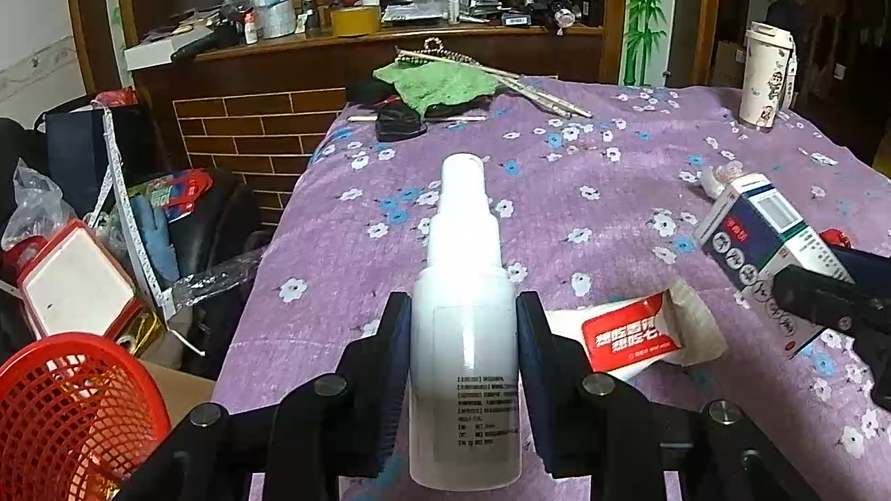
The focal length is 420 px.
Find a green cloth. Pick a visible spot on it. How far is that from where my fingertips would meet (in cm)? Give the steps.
Where the fingertips would meet: at (463, 305), depth ≈ 13.1 cm
Green cloth: at (427, 85), depth ≈ 57.7 cm
Forward = object depth − fingertip depth = 57.7 − 13.1 = 44.6 cm
Right of the fingertips ≈ -5.1 cm
Down from the fingertips ≈ -19.1 cm
Distance = √(forward² + right² + down²) = √(44.6² + (-5.1)² + (-19.1)²) = 48.8 cm
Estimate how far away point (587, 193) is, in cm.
42.6
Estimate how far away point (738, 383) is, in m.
0.22
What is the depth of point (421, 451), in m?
0.09
